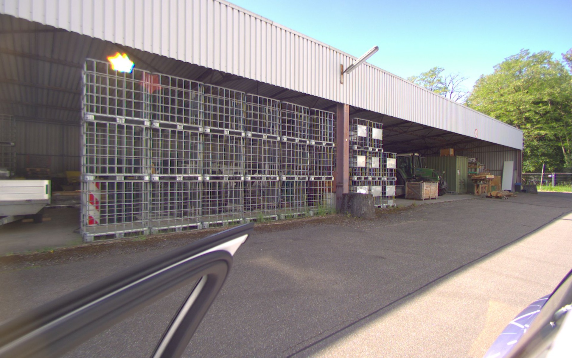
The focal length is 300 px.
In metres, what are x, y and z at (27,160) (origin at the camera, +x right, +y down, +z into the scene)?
(-11.19, -0.63, 13.01)

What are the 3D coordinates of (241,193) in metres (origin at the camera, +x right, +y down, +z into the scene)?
(-1.11, 0.48, 8.11)

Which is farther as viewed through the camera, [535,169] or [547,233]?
[535,169]

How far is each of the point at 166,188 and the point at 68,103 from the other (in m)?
10.6

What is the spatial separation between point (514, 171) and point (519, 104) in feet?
50.7

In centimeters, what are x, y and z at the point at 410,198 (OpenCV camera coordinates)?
(730, 127, 1679)

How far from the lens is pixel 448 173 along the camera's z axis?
22.9 metres

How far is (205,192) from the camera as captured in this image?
8.73 meters

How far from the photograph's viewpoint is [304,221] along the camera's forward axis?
28.6ft

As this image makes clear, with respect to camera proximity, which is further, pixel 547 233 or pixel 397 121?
pixel 397 121

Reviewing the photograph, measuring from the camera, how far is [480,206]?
13506 mm

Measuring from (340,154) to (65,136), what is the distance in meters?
15.9

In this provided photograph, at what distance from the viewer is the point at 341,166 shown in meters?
11.0

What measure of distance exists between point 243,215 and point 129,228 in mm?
3079

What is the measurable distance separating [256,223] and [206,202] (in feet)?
5.04

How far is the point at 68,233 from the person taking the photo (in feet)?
21.2

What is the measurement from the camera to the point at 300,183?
445 inches

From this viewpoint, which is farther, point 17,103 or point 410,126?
point 410,126

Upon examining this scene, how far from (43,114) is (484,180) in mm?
28560

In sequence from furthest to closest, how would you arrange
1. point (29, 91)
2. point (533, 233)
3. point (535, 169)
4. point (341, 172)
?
point (535, 169), point (29, 91), point (341, 172), point (533, 233)

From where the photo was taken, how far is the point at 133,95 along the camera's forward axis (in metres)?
6.15

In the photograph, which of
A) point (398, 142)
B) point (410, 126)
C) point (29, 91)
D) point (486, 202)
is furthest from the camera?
point (398, 142)

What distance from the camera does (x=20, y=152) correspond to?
1581 centimetres
